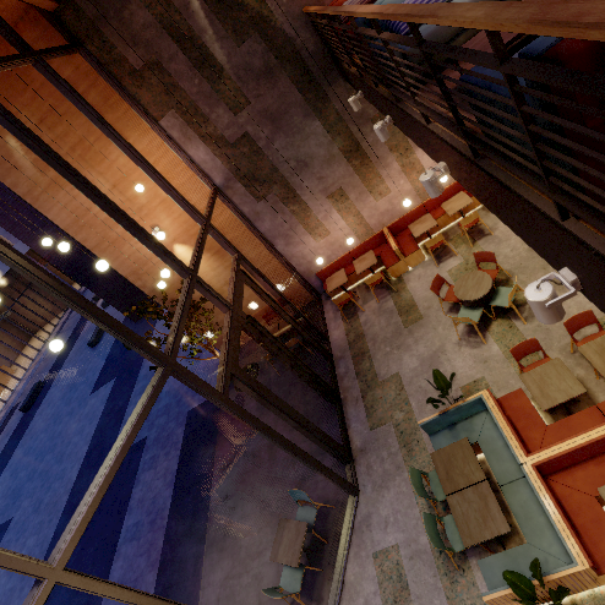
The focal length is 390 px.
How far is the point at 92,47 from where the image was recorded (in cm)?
772

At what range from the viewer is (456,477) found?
19.6ft

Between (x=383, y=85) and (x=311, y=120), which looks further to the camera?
(x=311, y=120)

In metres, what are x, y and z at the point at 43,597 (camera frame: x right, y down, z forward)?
(-2.37, 2.67, 3.83)

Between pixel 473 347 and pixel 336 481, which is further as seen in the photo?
pixel 473 347

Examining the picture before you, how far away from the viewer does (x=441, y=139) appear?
3257 mm

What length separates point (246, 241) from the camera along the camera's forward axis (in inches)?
430

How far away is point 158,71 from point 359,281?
24.1ft

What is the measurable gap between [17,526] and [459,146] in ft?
67.8

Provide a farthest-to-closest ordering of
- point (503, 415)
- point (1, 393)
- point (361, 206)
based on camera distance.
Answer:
1. point (1, 393)
2. point (361, 206)
3. point (503, 415)

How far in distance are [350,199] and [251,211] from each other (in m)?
2.69

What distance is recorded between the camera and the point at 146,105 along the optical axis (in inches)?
335

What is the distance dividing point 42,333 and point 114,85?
117ft

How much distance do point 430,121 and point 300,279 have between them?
844 cm

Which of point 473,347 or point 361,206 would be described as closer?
point 473,347

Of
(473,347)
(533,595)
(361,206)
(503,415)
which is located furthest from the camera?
(361,206)

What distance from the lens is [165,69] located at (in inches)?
318

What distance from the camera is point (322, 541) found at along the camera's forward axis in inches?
297

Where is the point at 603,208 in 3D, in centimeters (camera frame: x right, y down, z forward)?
(120, -38, 154)

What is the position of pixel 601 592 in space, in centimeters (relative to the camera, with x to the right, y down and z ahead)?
(355, 340, 500)

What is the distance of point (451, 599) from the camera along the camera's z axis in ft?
19.2

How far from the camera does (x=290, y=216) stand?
10.5 m

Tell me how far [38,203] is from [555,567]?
12224mm
